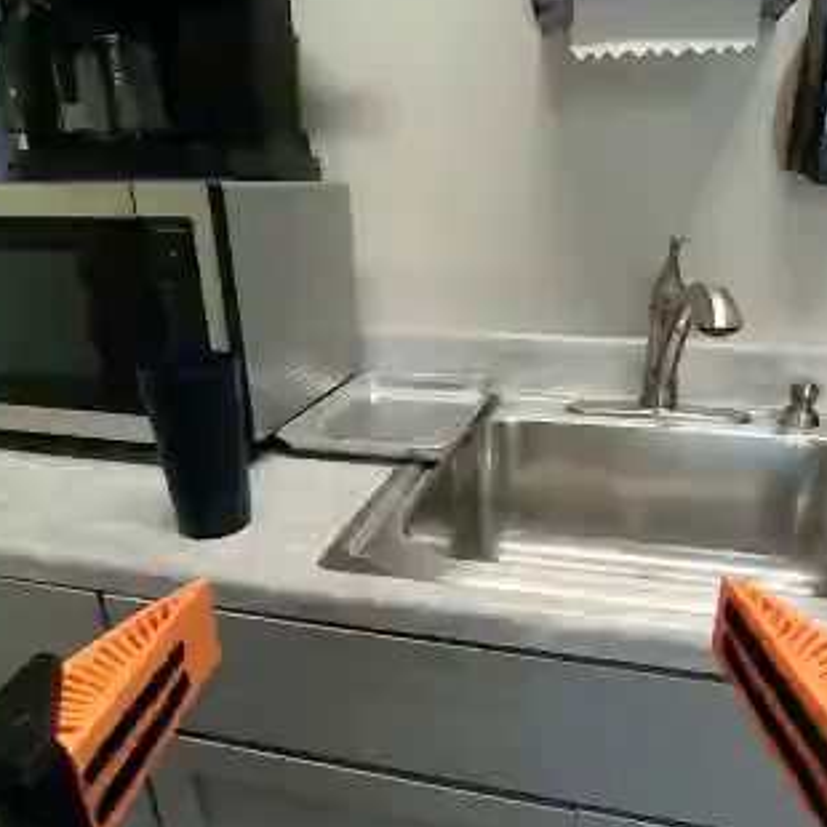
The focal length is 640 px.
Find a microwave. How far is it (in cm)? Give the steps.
Location: (22, 300)
Opposite edges: (102, 182), (102, 438)
Span in pixels = 438 − 182 = 256 px
Physical span ≈ 29.2 cm
Depth = focal length × physical span ÷ span in pixels = 640 × 29.2 ÷ 256 = 73.0 cm
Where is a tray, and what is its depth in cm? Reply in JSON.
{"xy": [385, 414], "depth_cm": 94.8}
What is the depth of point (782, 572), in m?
0.882
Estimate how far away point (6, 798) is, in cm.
10.7
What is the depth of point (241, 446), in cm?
60.8
